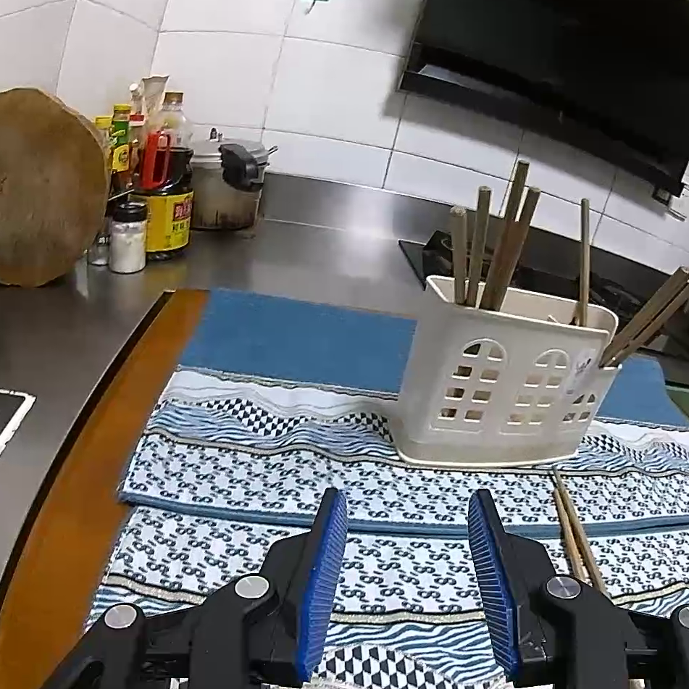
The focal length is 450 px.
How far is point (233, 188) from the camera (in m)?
0.784
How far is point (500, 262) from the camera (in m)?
0.274
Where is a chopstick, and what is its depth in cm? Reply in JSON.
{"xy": [460, 278], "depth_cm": 28.7}
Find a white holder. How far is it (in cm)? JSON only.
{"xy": [508, 386], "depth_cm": 34.4}
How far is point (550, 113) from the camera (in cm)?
95.0
